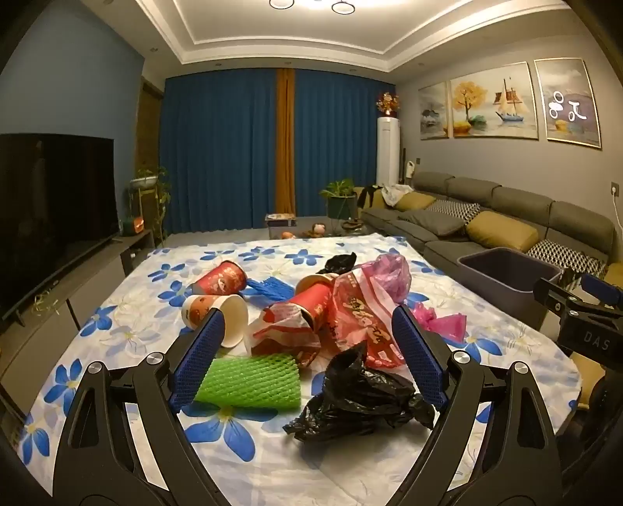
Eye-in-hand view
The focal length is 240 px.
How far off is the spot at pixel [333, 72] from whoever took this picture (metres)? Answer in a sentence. In this image, the depth of the spot at pixel [333, 72] is roughly 2.818 metres.
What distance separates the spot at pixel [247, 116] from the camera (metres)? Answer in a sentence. The spot at pixel [247, 116] appears at a camera distance of 2.806 metres.
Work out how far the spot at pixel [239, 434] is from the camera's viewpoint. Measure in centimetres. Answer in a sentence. From the viewpoint of this photo, the spot at pixel [239, 434] is 16.7 centimetres away.
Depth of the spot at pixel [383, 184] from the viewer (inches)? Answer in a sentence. From the viewpoint of this photo, the spot at pixel [383, 184] is 122.2 inches away.
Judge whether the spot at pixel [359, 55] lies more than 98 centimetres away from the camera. Yes.
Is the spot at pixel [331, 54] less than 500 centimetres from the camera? Yes.
